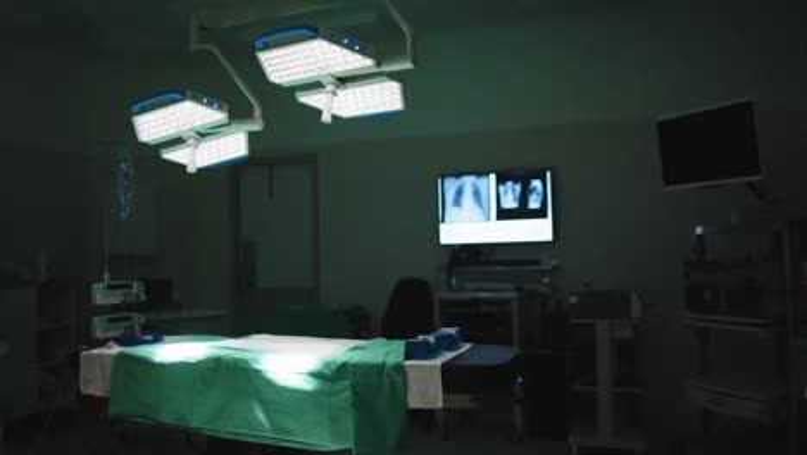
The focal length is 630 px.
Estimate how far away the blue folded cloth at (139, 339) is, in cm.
278.3
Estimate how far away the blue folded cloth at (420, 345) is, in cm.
221.9
